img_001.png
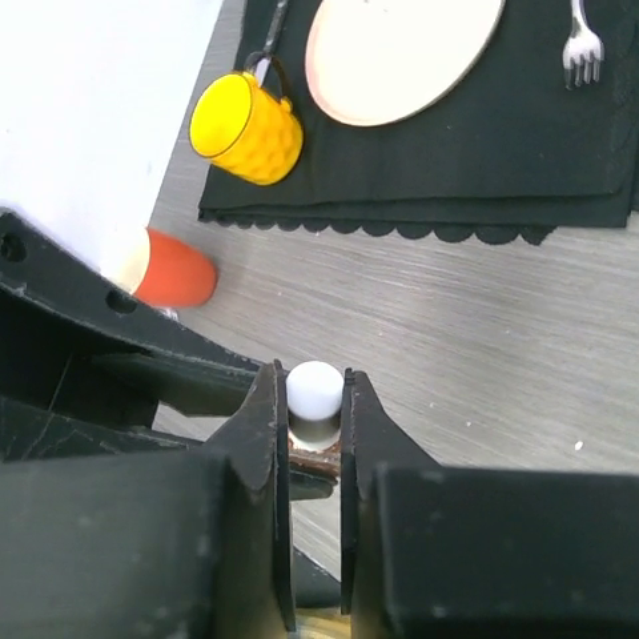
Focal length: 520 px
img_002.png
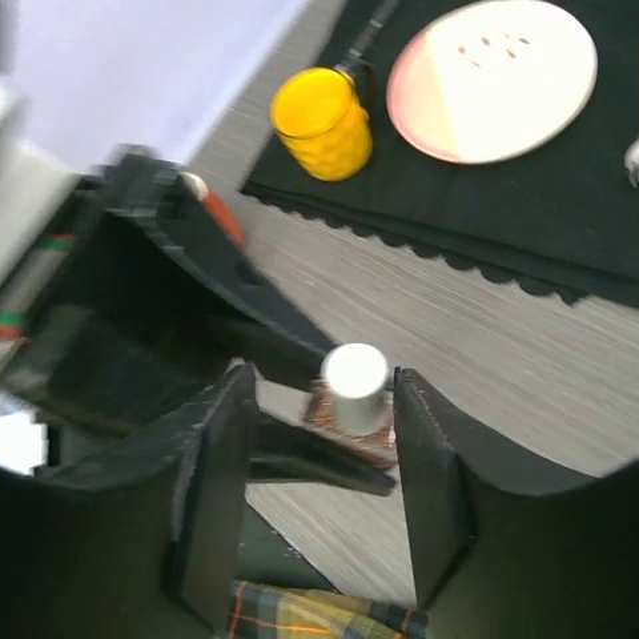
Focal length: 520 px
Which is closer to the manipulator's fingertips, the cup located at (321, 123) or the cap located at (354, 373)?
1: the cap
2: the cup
1
